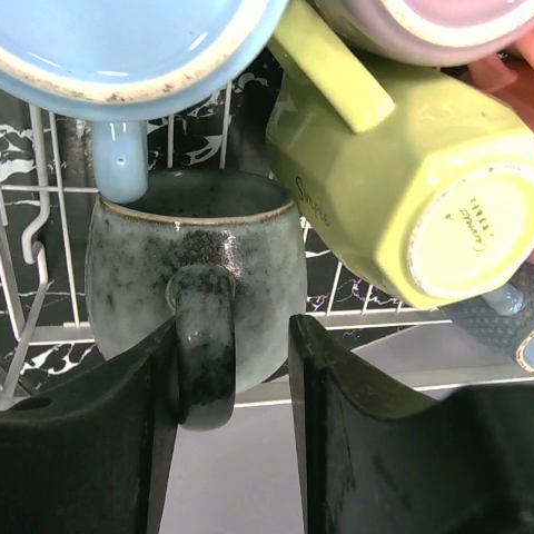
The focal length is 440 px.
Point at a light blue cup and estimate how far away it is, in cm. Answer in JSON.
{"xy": [115, 63], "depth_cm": 11.1}
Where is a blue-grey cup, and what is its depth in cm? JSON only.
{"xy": [204, 253], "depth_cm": 14.6}
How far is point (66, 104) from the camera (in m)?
0.116
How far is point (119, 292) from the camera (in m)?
0.154
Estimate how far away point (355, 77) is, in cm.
13.5
